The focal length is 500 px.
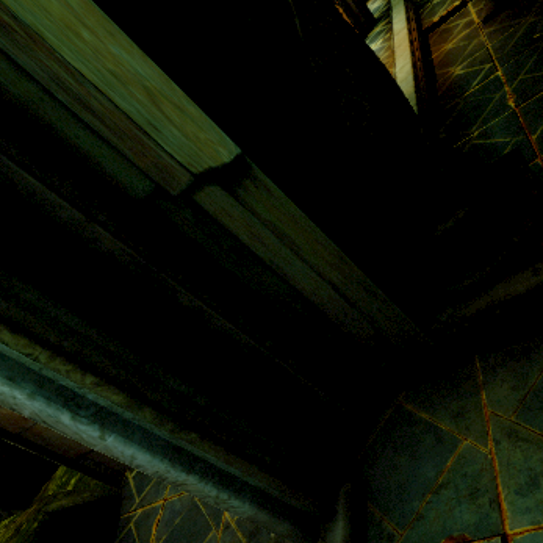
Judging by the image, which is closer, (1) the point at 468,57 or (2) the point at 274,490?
(2) the point at 274,490

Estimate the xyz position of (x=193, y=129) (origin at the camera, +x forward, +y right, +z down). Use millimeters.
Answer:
(2076, -284, -552)

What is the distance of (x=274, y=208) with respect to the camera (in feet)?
7.41

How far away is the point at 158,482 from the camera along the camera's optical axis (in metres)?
5.44

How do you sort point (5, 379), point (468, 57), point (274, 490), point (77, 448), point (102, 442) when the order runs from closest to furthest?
point (5, 379) < point (102, 442) < point (274, 490) < point (77, 448) < point (468, 57)

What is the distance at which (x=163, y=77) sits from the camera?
1.96 m

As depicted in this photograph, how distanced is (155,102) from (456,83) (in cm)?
624

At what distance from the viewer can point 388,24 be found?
1032 centimetres

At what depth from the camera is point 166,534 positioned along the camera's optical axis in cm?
477

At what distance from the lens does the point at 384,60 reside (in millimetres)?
9059

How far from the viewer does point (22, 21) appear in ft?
6.33

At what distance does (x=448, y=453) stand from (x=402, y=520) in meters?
0.42

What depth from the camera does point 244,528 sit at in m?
4.03

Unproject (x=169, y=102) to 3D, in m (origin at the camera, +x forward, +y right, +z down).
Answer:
(2.02, -0.36, -0.63)

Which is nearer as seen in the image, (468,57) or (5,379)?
(5,379)

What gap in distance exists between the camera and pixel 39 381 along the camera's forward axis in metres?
2.07

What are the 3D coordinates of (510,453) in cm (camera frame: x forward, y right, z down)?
(221, 115, 87)

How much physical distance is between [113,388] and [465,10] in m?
9.28

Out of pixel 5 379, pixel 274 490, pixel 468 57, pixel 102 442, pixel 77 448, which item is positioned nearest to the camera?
pixel 5 379

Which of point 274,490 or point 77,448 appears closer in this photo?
point 274,490

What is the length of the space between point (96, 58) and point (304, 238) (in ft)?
3.44

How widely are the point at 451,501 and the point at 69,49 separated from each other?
8.25ft

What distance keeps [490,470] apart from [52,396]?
197 cm
